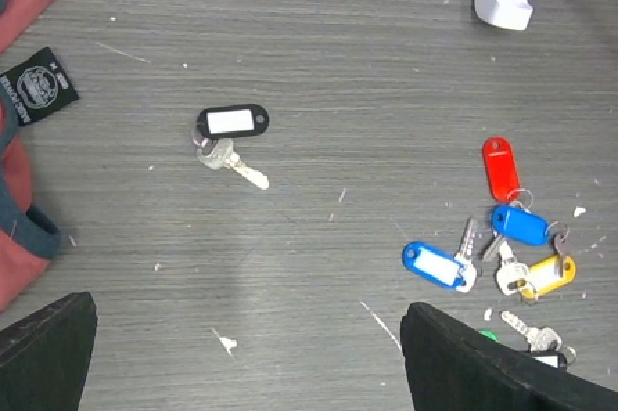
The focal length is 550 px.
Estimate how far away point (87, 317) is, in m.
0.144
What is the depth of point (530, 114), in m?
0.398
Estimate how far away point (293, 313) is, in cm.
36.9
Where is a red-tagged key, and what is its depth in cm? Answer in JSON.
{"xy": [499, 161], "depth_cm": 39.0}
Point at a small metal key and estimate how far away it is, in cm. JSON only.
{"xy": [219, 154], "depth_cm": 36.2}
